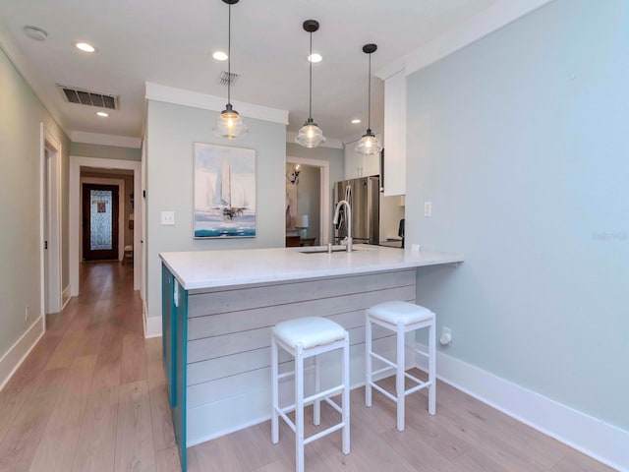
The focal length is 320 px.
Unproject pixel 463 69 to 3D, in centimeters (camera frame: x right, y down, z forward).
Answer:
(103, -115, 222)

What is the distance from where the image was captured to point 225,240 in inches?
143

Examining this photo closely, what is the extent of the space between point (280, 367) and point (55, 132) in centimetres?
409

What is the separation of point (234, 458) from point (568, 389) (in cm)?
176

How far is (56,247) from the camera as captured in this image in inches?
161

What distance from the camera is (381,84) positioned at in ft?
10.0

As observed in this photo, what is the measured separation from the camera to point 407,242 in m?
2.69

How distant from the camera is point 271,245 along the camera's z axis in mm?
3910

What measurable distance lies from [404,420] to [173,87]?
11.2ft

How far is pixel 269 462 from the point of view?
60.7 inches

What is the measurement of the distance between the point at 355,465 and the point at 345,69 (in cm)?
283

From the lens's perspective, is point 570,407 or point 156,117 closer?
point 570,407

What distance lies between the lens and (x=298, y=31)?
7.39ft

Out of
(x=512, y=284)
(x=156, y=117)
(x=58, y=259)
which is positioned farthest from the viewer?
(x=58, y=259)

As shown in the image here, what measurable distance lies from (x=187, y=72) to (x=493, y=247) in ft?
9.36

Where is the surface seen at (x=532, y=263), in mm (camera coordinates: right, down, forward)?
(1254, 156, 1851)

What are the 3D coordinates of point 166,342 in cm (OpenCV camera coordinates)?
(-99, 71, 215)

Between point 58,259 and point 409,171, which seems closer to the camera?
point 409,171

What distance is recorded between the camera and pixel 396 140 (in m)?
2.79

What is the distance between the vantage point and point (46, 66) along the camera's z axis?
2750 millimetres

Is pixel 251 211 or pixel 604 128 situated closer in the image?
pixel 604 128

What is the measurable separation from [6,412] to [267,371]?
5.20ft

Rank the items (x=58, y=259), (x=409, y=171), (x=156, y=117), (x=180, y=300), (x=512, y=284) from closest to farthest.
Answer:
1. (x=180, y=300)
2. (x=512, y=284)
3. (x=409, y=171)
4. (x=156, y=117)
5. (x=58, y=259)
